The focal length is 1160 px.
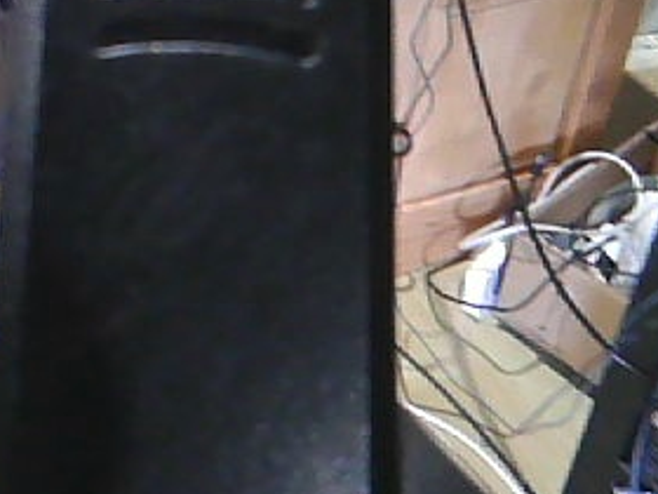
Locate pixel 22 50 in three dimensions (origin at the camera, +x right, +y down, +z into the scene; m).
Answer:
(-0.026, -0.017, 0.096)

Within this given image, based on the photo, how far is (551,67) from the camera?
149.4 centimetres

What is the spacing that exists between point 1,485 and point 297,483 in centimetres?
2.2

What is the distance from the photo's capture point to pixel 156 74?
94 mm

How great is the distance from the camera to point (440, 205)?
61.88 inches

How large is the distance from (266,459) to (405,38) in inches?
50.23

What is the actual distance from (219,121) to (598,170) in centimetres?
157.5

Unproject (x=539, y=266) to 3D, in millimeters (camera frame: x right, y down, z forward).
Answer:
(258, 23, 1500)

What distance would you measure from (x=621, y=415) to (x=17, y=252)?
1178mm

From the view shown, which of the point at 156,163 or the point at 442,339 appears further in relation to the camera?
the point at 442,339

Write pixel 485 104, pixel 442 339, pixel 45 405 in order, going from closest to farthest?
pixel 45 405 < pixel 485 104 < pixel 442 339

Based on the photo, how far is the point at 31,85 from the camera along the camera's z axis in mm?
95

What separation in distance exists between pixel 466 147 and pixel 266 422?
144.6 centimetres

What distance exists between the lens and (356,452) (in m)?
0.092

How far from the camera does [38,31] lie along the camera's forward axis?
0.097 meters

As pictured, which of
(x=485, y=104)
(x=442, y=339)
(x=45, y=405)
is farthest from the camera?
(x=442, y=339)

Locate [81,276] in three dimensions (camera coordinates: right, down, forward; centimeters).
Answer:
(-1.9, 0.2, 9.0)

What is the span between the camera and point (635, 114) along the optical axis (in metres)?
1.749

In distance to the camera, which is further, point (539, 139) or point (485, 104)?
point (539, 139)

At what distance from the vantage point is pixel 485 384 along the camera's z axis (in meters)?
1.509

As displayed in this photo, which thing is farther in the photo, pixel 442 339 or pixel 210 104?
pixel 442 339

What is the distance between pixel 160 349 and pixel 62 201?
0.015 meters

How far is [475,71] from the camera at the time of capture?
1419 mm
